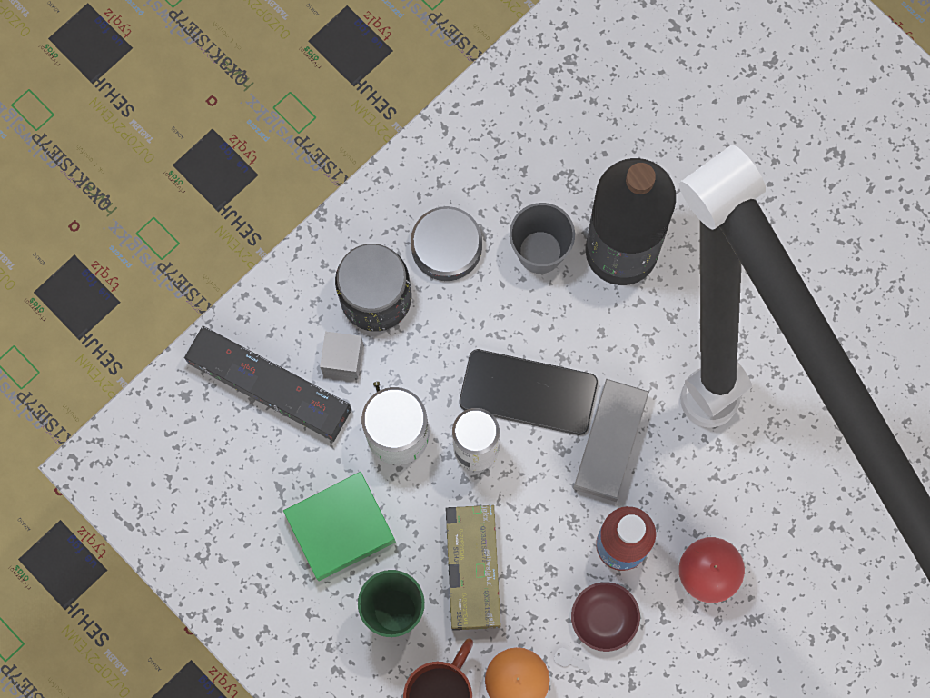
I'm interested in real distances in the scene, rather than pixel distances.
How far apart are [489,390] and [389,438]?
0.169 metres

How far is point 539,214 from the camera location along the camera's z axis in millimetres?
2421

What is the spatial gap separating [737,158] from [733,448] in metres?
0.689

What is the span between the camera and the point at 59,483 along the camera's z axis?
95.32 inches

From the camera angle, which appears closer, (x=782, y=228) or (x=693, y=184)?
(x=693, y=184)

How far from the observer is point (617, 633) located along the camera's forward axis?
2375 millimetres

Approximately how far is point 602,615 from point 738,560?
17.1 cm

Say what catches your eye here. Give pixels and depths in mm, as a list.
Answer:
- bottle (626, 538): 2238 mm

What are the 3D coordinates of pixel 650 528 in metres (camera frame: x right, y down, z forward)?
(0.205, 0.198, 2.278)

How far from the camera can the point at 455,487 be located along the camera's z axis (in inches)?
95.10

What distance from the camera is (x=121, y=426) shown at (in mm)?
2434

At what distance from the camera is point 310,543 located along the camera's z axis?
2.369 metres

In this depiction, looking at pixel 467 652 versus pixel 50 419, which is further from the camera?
pixel 50 419

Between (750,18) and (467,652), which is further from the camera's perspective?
(750,18)

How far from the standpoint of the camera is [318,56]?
10.699 feet

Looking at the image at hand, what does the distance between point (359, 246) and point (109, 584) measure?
3.157ft

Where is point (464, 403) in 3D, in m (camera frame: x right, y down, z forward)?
(-0.001, 0.065, 2.427)

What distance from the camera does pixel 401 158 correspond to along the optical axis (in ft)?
8.191
